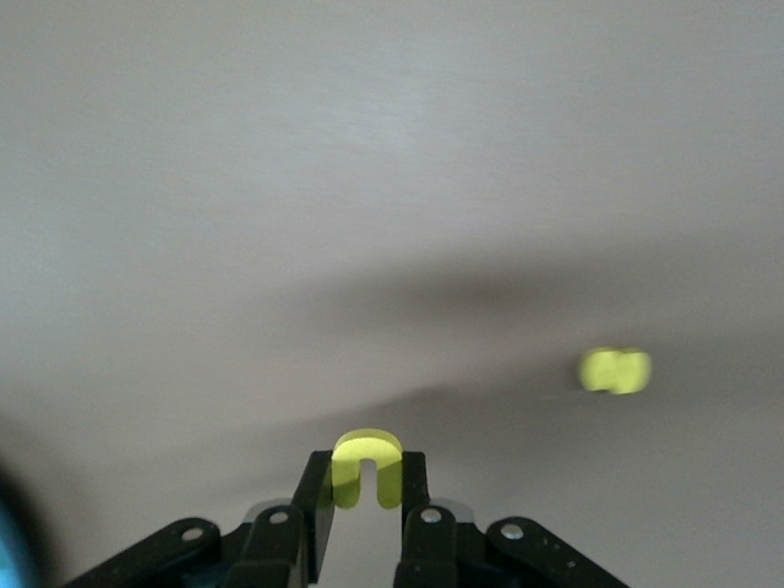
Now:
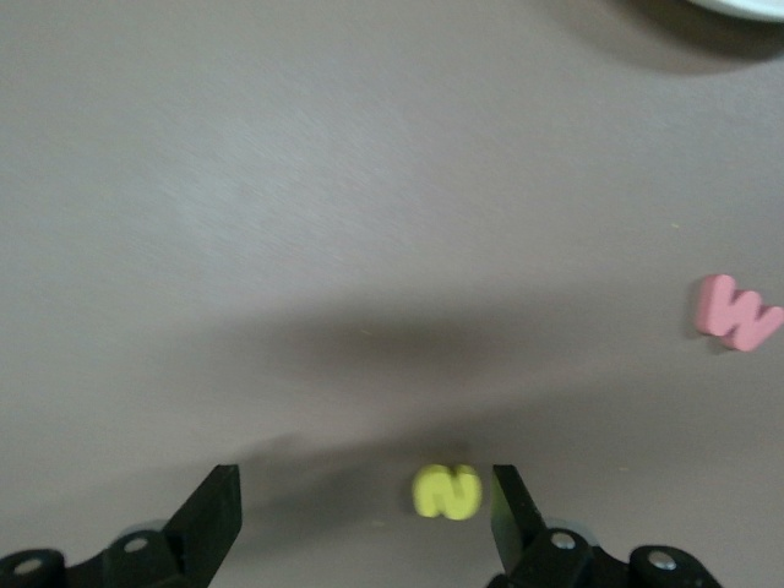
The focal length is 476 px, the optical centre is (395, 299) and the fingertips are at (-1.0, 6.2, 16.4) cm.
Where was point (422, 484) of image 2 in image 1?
[587, 365]
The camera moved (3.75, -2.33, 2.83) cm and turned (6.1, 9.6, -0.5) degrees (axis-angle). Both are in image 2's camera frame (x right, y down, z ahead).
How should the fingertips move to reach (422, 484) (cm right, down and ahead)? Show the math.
Same point in image 1: (587, 365)
Lens distortion: small
Without the rotation = (587, 365) rotated by (-6.1, -9.6, 0.5) degrees = (501, 414)
Disparity in x = 501 − 422 = 79 px
Pixels from centre = 501 − 395 = 106 px
Depth = (focal length × move right − pixels from centre × move ahead) / disparity = (476 × 3.75 − 106 × 2.83) / 79 = (1785 − 299.98) / 79 = 1485.02 / 79 = 18.8 cm
Right of the camera = (x − centre x) × depth / focal length = (422 − 395) × 18.8 / 476 = 1.1 cm
Down from the camera = (y − centre y) × depth / focal length = (484 − 299) × 18.8 / 476 = 7.3 cm
From the fingertips = (right, down, depth) − fingertips = (1.1, 7.3, 18.8) − (-1.0, 6.2, 16.4) = (2.1, 1.1, 2.4) cm
Between the fingers? no
